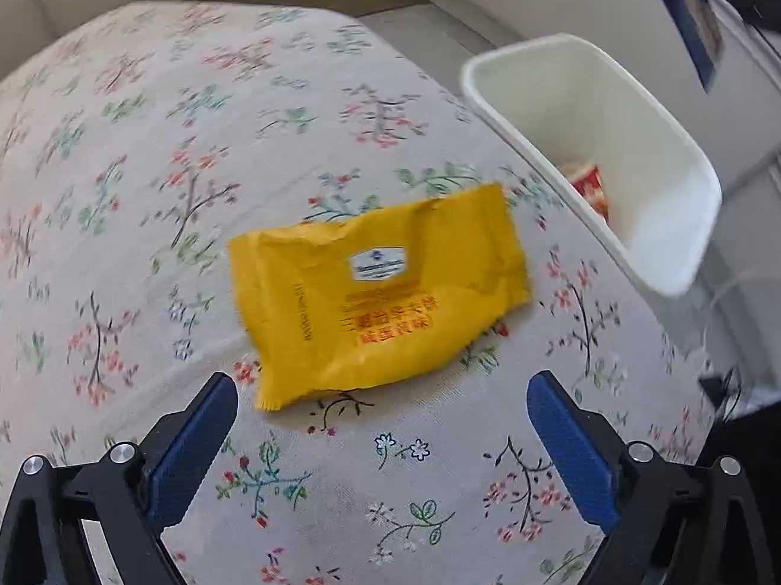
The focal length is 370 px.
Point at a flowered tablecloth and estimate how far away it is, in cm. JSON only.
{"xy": [87, 245], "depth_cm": 15.3}
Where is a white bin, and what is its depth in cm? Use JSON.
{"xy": [623, 156], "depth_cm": 33.6}
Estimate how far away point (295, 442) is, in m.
0.138
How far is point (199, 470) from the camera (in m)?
0.076
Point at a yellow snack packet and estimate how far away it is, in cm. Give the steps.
Pixel: (379, 287)
Edges: (365, 213), (401, 381)
Apparent size = √((401 − 365)² + (381 − 213)²) = 172 px
True size ≈ 7.1 cm
Distance from the camera = focal length × true size / apparent size = 370 × 7.1 / 172 = 15.3 cm
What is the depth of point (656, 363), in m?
0.166
